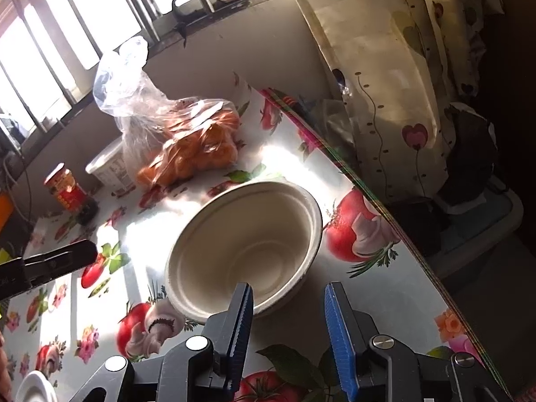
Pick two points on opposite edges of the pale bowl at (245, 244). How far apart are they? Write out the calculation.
Physical size ~ 12.7 cm
Edges: (183, 314), (307, 191)
Size in pixels = sqrt((307 - 183)**2 + (314 - 191)**2) = 175 px
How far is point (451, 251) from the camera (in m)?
0.515
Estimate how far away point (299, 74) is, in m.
0.609
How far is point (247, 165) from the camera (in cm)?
36.9
